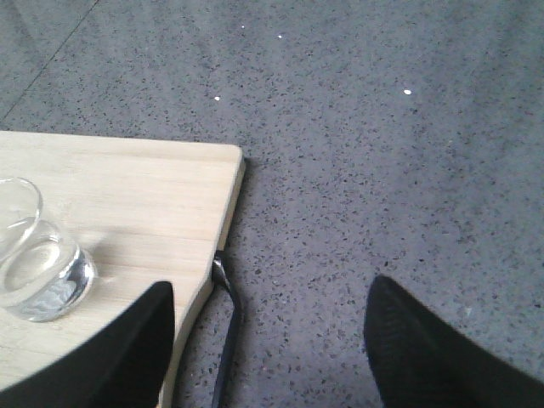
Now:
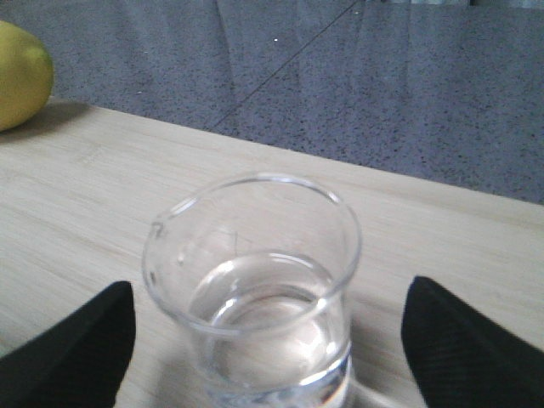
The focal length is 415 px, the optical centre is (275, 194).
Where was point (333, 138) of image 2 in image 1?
[103, 112]
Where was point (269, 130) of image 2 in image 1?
[52, 114]
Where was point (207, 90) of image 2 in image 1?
out of view
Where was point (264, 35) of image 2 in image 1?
[41, 13]
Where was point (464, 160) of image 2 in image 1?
[194, 114]
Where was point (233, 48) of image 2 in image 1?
[12, 32]
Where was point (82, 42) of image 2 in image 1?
out of view
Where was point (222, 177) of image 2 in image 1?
[8, 167]
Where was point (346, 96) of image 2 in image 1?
[114, 71]
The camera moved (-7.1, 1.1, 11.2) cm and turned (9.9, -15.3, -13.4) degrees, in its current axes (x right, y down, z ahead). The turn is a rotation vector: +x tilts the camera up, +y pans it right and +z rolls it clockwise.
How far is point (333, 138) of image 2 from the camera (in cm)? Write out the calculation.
In image 1: (103, 112)
Lens distortion: small
Corrected for the turn = (103, 112) rotated by (-9.9, 15.3, 13.4) degrees = (237, 165)
Shift in x = 237 - 333 = -96 px
Pixels from centre = 237 - 275 = -38 px
Depth = (focal length · move right - pixels from centre · move ahead) / shift = (415 · (-7.1) - (-38) · 11.2) / (-96) = (-2946.5 - (-425.6)) / (-96) = -2520.9 / (-96) = 26.3 cm
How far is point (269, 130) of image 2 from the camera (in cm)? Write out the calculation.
In image 1: (52, 114)
Lens distortion: small
Corrected for the turn = (52, 114) rotated by (-9.9, 15.3, 13.4) degrees = (196, 159)
Shift in x = 196 - 269 = -73 px
Pixels from centre = 196 - 275 = -79 px
Depth = (focal length · move right - pixels from centre · move ahead) / shift = (415 · (-7.1) - (-79) · 11.2) / (-73) = (-2946.5 - (-884.8)) / (-73) = -2061.7 / (-73) = 28.2 cm
